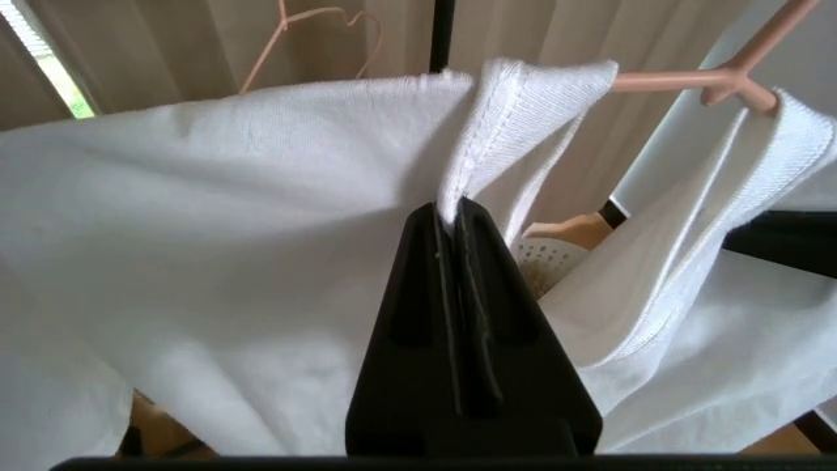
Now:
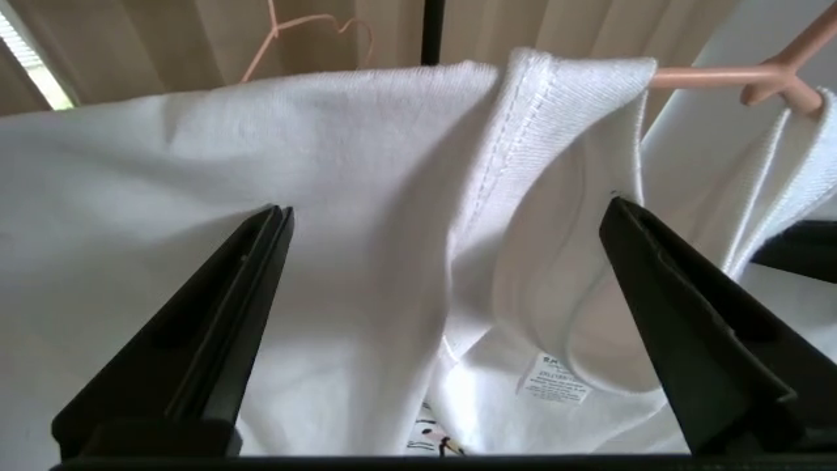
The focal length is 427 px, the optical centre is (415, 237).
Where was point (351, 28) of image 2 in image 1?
[360, 21]
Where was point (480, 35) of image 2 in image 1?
[489, 29]
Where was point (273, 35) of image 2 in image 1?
[282, 28]
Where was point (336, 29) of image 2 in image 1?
[345, 22]
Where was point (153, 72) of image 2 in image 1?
[162, 64]
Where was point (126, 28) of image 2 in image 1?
[135, 18]
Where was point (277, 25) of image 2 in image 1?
[286, 18]
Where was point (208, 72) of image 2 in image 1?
[217, 64]
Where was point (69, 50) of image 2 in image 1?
[80, 40]
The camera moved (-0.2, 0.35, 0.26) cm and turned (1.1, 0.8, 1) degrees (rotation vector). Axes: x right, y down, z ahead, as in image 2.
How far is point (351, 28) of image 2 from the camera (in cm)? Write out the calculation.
Same point in image 1: (360, 21)
Lens distortion: small
Without the rotation = (360, 21) rotated by (-1.1, -0.8, -1) degrees = (351, 32)
Disparity in y = 32 - 28 = 4 px, too small to triangulate
Depth ≈ 70.3 cm
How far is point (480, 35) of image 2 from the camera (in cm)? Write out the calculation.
Same point in image 1: (489, 29)
Lens distortion: small
Without the rotation = (489, 29) rotated by (-1.1, -0.8, -1) degrees = (479, 38)
Disparity in y = 38 - 35 = 3 px, too small to triangulate
Depth ≈ 83.7 cm
